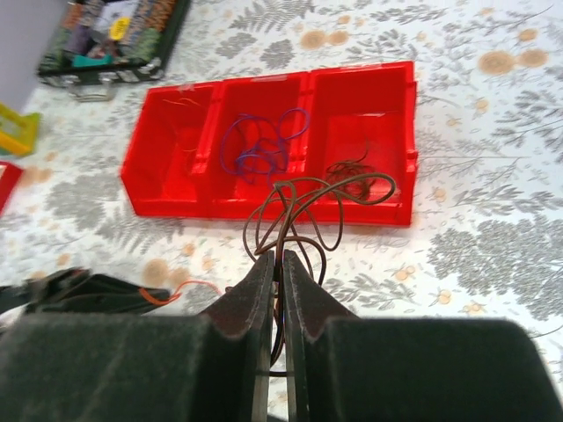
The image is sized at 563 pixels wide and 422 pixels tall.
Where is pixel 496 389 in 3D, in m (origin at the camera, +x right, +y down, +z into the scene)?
(0.019, 0.015, 0.030)

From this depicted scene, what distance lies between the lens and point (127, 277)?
0.483 meters

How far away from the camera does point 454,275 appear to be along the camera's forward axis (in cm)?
36.2

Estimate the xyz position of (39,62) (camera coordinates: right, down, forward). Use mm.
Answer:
(-537, -336, 755)

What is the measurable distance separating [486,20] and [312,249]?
0.393 meters

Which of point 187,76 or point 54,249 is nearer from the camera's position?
point 54,249

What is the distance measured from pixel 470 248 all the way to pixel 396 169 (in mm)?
123

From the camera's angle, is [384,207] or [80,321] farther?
[384,207]

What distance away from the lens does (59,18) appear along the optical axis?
0.780m

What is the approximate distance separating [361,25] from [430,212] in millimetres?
322

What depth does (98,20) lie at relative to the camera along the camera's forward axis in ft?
2.290

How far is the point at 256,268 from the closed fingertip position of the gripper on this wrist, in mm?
30

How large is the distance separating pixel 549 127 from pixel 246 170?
368mm

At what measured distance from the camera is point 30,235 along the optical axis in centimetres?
57.1

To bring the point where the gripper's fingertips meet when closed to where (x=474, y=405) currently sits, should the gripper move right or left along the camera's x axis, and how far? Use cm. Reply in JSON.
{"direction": "right", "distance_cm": 1.8}

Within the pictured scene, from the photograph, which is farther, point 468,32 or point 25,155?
point 25,155

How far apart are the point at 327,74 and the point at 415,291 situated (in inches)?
10.50

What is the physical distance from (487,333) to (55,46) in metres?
0.881

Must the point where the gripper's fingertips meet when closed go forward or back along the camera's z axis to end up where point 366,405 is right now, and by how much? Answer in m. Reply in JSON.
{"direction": "back", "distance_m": 0.114}

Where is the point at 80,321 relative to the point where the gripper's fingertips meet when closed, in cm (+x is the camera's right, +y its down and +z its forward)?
(-1.9, -0.8, -11.5)

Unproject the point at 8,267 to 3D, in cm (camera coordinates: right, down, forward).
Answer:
(-44.7, 8.6, 55.9)

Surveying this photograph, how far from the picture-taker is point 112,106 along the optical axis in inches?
24.83

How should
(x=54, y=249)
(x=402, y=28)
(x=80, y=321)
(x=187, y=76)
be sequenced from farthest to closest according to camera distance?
(x=187, y=76) > (x=54, y=249) > (x=402, y=28) > (x=80, y=321)

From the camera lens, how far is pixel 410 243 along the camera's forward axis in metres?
0.388

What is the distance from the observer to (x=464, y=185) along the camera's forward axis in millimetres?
393

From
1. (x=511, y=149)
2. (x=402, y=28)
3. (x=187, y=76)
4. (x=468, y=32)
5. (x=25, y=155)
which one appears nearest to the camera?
(x=511, y=149)

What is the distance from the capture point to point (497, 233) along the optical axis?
365mm
